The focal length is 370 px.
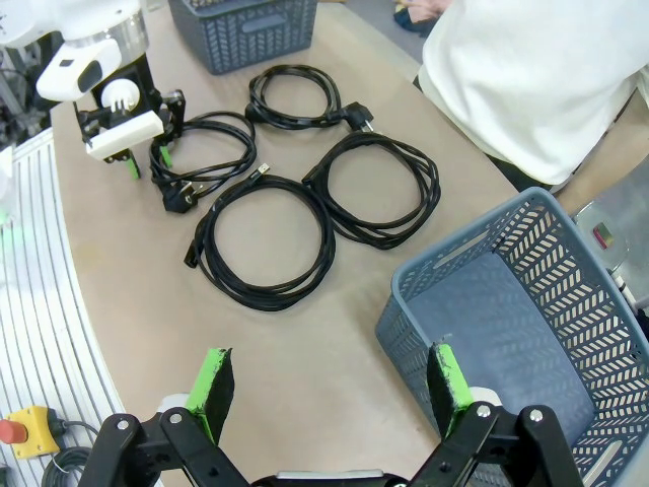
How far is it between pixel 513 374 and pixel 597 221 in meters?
1.153

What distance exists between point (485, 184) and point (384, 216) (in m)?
0.176

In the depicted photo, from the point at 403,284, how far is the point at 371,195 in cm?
18.4

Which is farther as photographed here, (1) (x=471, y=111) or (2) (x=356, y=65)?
(2) (x=356, y=65)

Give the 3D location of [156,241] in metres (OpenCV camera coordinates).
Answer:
(-0.209, -0.012, 0.424)

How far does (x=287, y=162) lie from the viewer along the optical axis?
0.491 meters

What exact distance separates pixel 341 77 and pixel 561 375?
0.569 meters

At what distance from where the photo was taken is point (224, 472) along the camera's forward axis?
71 mm

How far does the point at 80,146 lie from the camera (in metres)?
0.485

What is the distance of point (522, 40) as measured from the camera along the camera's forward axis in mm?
400

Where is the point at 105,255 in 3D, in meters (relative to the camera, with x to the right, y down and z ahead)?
(-0.279, 0.005, 0.411)

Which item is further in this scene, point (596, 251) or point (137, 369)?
point (596, 251)

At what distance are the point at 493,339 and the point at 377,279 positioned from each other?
15.9cm

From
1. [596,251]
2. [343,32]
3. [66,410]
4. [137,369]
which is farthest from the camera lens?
[596,251]

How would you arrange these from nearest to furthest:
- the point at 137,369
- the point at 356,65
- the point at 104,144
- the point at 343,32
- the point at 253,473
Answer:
the point at 104,144 → the point at 253,473 → the point at 137,369 → the point at 356,65 → the point at 343,32

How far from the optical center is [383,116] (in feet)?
1.792

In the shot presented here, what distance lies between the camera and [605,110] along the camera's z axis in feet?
1.329

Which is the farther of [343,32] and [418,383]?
[343,32]

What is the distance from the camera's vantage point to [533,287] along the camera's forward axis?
41.2 centimetres

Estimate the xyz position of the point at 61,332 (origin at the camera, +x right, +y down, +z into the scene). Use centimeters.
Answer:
(-43.3, 13.3, 48.2)

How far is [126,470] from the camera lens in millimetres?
72

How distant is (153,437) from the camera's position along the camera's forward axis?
0.280 ft

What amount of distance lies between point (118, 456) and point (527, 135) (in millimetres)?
595
